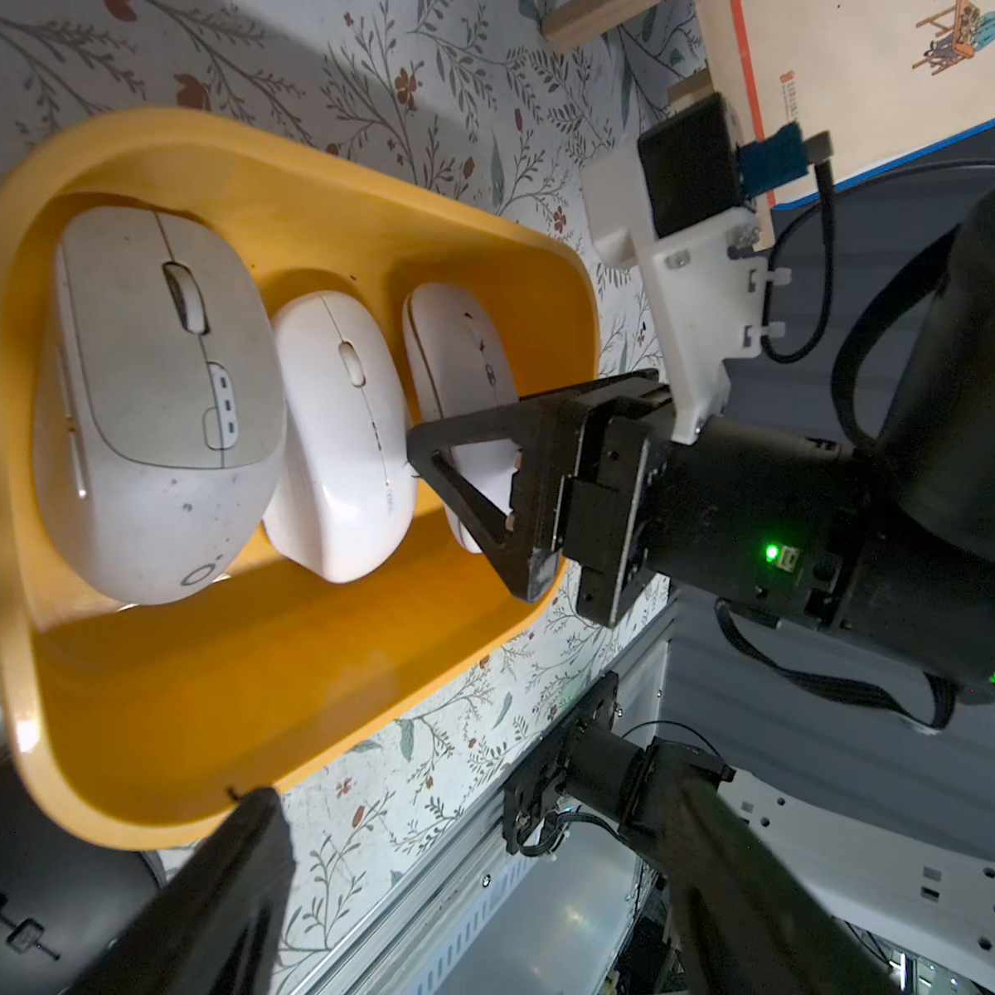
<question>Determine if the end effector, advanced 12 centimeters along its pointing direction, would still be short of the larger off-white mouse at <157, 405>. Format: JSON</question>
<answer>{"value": false}</answer>
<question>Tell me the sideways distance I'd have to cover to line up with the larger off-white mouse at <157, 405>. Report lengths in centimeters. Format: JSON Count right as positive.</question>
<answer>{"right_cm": -7.6}</answer>
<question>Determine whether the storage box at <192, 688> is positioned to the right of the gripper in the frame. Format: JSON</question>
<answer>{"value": false}</answer>
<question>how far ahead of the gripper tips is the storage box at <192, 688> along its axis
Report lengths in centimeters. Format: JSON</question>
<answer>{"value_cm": 7.0}</answer>
